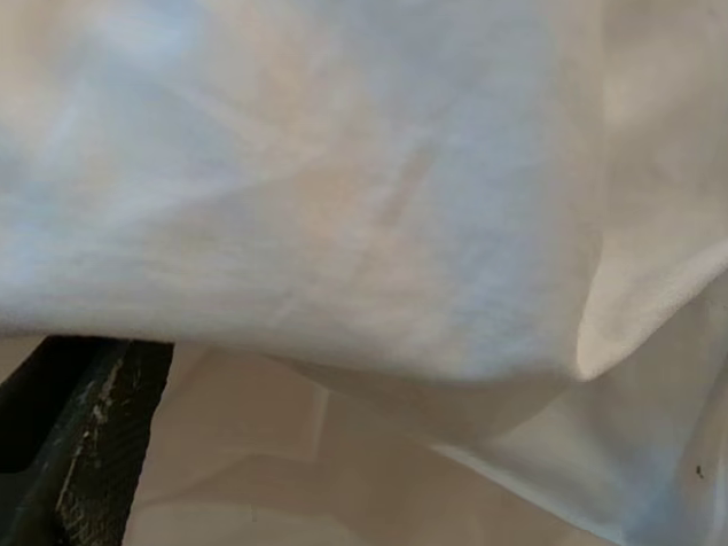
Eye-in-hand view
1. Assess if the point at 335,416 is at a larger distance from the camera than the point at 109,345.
Yes.
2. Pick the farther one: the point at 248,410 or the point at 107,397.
The point at 248,410.
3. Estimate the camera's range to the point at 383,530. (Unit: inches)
7.5 inches.
